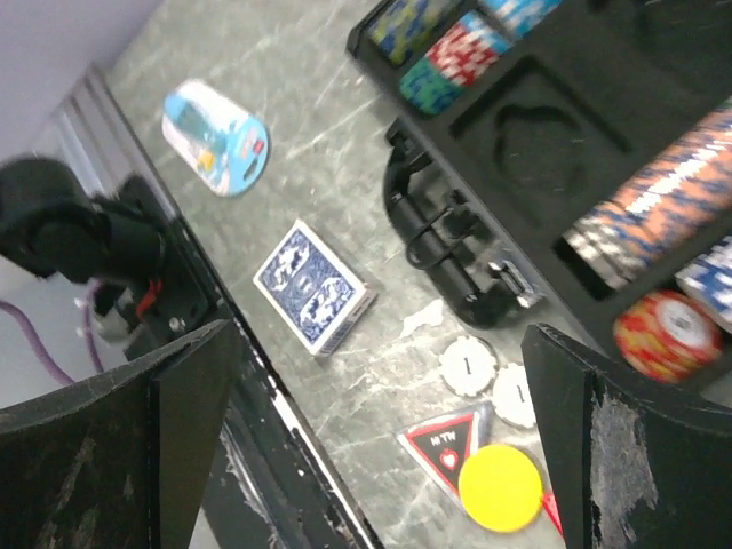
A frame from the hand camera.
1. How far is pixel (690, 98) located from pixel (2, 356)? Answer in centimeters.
The distance separating pixel (690, 98) and pixel (2, 356) is roughly 72.6 cm.
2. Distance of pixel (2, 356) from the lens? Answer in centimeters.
Pixel (2, 356) lies at roughly 61.2 cm from the camera.
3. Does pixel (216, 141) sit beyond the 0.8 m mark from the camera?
no
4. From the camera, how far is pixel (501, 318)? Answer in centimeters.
From the viewpoint of this photo, pixel (501, 318) is 32.5 cm away.
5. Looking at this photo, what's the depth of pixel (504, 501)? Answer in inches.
From the lens, pixel (504, 501) is about 11.6 in away.
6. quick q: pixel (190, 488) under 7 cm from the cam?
no
